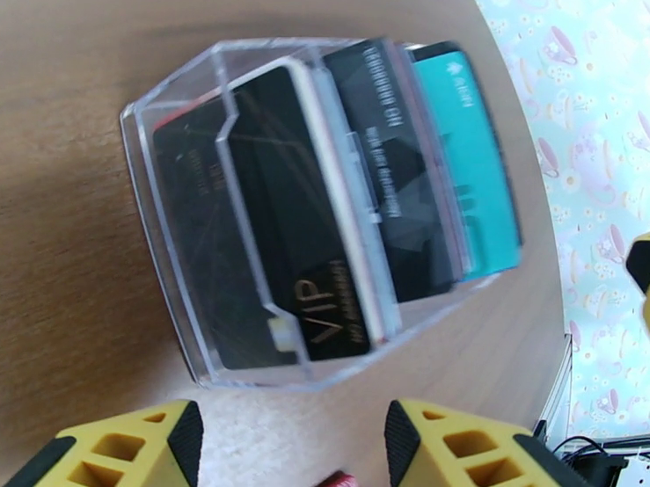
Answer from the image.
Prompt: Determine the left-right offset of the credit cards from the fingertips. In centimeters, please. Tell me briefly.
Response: About 0.3 centimeters to the right, I think.

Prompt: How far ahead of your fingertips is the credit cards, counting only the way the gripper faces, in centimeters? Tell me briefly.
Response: The credit cards: 2.7 centimeters.

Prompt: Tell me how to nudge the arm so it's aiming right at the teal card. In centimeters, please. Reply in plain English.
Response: 6.3 centimeters to the right and 4.9 centimeters up to line up with the teal card.

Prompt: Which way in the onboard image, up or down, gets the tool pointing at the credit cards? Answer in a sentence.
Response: Nudge it up.

